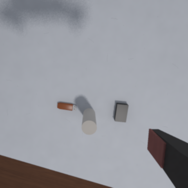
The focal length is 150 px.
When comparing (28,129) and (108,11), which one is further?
(28,129)

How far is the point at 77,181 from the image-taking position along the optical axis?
1.357 metres

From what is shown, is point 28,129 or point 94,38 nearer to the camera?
point 94,38

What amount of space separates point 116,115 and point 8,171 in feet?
4.768

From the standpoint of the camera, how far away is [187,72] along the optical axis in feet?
1.179

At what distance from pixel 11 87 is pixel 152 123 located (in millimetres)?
364

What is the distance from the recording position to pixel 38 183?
135.1 cm

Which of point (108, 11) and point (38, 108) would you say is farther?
point (38, 108)

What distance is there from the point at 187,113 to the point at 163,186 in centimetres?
21.4

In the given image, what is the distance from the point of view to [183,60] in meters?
0.353

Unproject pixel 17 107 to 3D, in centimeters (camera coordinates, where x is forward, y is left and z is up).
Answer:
(36.3, 19.7, -3.5)

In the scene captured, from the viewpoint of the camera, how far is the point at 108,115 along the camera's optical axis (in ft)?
1.230

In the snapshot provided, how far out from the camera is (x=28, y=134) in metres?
0.379

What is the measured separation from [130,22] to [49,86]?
23.7cm

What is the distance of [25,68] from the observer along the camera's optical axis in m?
0.344

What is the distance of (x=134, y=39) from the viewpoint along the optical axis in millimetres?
340

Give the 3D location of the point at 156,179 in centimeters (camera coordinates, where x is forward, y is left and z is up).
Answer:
(41.6, -16.9, -23.4)
